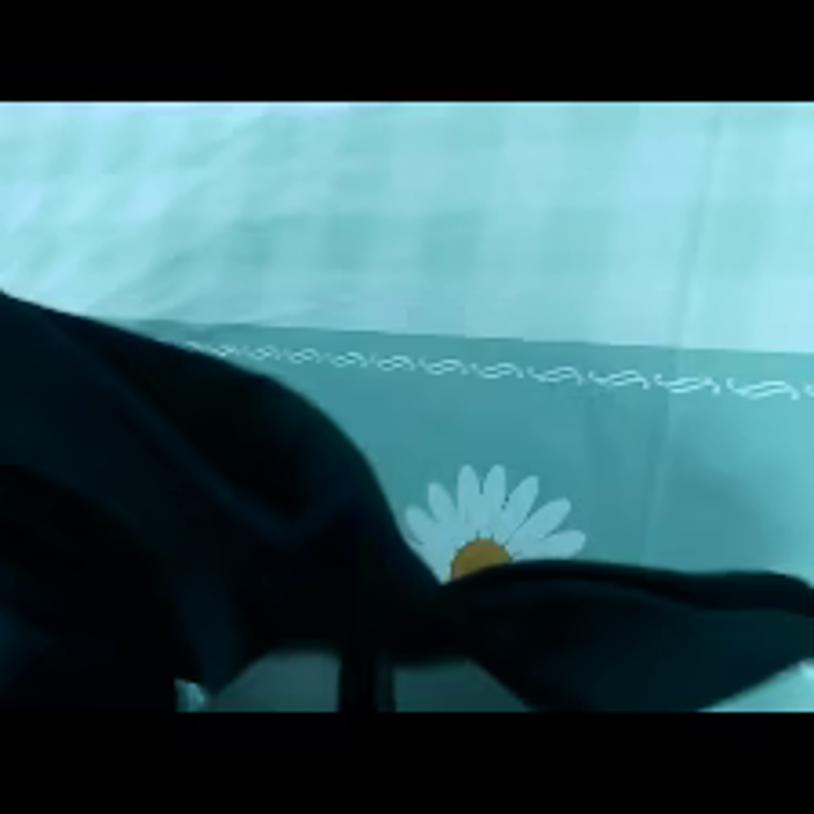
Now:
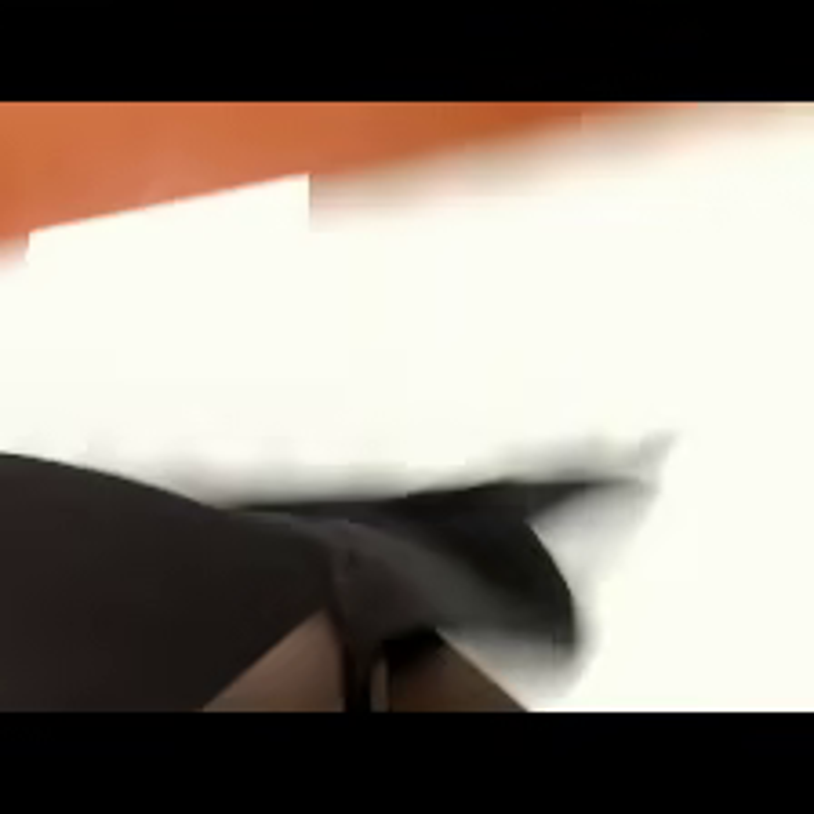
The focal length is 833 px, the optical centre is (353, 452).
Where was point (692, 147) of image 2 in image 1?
out of view
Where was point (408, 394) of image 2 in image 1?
out of view
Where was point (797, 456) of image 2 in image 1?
out of view
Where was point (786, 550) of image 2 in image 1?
out of view
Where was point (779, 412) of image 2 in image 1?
out of view
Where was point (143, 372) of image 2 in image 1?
out of view
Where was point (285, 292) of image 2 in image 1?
out of view
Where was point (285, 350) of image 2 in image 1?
out of view
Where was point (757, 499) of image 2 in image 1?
out of view
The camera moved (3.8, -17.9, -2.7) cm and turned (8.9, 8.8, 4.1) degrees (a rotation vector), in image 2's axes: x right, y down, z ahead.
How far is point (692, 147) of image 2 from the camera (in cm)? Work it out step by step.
Match in image 1: out of view, so can't triangulate
Depth by eye ≈ 50.8 cm
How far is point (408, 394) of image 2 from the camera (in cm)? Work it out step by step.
Match in image 1: out of view, so can't triangulate
Depth by eye ≈ 54.2 cm
